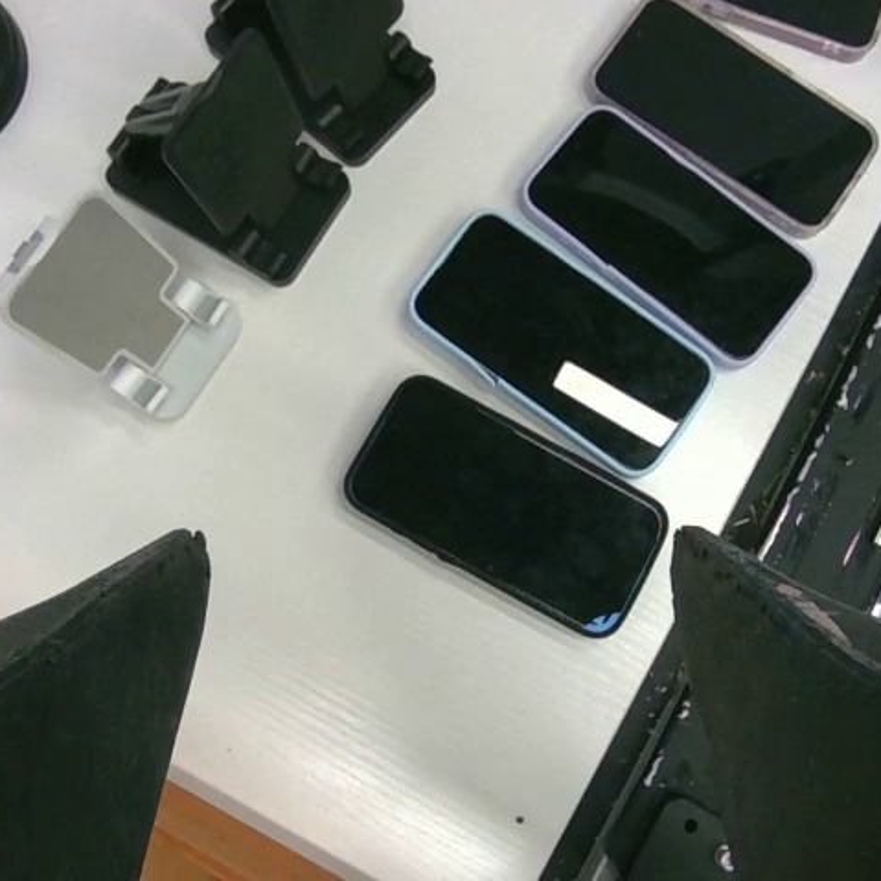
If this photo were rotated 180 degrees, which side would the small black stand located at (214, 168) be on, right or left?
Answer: right
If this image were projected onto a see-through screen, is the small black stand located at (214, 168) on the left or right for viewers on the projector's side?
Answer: left
